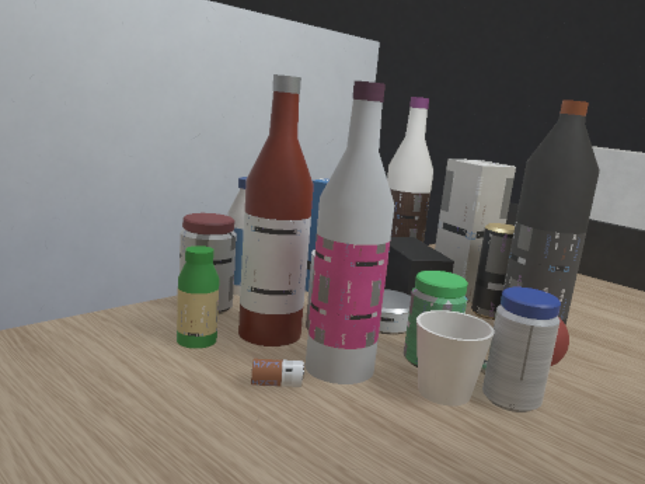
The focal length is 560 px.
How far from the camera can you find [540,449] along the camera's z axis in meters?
0.484

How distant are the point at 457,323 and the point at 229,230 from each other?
305 millimetres

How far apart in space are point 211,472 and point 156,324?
293 millimetres

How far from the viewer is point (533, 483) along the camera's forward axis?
1.435ft

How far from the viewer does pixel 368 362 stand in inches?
22.88

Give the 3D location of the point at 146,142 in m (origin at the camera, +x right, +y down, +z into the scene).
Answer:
(-0.317, -0.179, 1.041)

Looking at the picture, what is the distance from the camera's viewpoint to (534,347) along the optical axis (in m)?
0.521

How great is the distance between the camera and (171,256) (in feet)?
3.714

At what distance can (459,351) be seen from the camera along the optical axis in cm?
52.3

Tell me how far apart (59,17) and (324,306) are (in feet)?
2.182

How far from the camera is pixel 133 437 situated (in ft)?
1.518

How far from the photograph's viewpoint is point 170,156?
108.0 cm

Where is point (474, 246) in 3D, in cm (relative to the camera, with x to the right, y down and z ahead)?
(23.1, 0.7, 83.4)

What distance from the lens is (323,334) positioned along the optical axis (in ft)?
1.867

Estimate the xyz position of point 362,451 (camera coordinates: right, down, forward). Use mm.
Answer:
(34, 177, 465)
